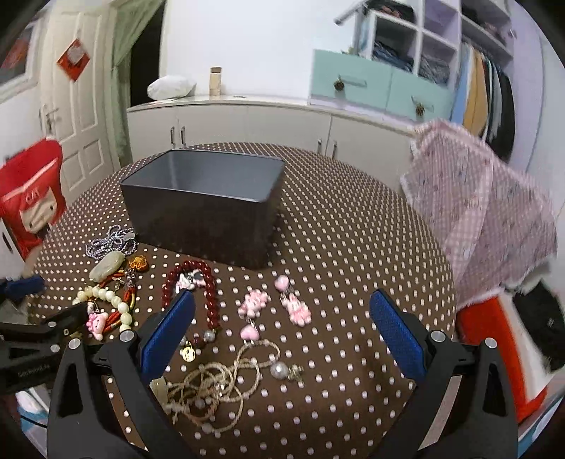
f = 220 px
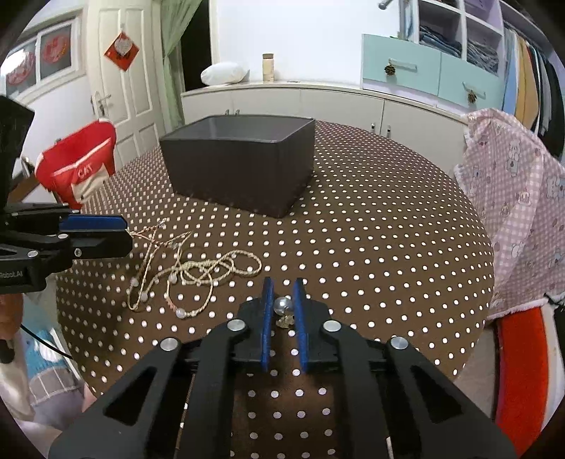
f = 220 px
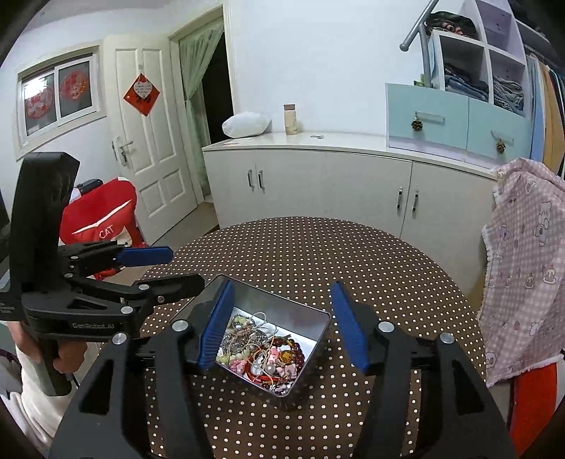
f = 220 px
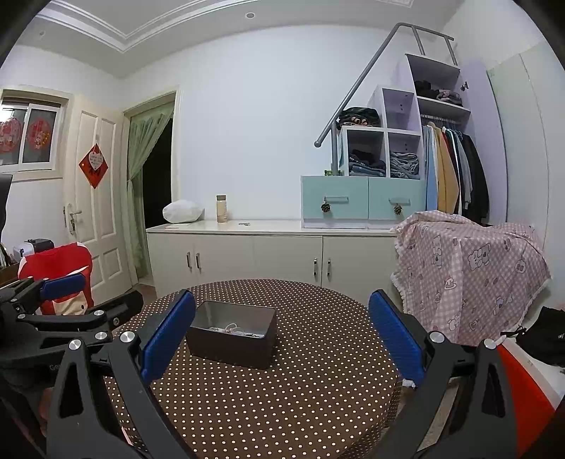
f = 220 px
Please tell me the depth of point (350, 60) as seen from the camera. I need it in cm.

128.1 cm or so.

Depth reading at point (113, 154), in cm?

Its depth is about 165.0 cm.

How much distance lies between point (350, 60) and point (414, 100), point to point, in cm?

roughly 67.9 cm

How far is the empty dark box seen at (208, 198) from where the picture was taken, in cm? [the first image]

Its depth is about 14.7 cm.

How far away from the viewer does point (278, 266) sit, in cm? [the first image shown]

I'd say 19.1 cm.

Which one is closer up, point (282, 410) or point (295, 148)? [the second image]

Closer: point (282, 410)

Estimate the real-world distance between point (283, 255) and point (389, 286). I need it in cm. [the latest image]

62.2 cm or so.

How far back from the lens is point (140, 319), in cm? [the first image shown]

It's 12.9 cm away.

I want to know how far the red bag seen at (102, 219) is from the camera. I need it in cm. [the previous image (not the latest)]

Its depth is about 74.9 cm.

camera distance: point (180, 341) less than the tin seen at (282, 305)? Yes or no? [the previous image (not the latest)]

yes

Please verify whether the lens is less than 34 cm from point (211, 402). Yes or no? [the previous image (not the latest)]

yes

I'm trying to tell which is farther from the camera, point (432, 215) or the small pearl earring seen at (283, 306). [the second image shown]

It would be point (432, 215).

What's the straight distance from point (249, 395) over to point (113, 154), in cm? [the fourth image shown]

Approximately 242.1 cm.

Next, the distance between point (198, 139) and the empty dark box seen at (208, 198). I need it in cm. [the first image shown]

It's about 100.0 cm.

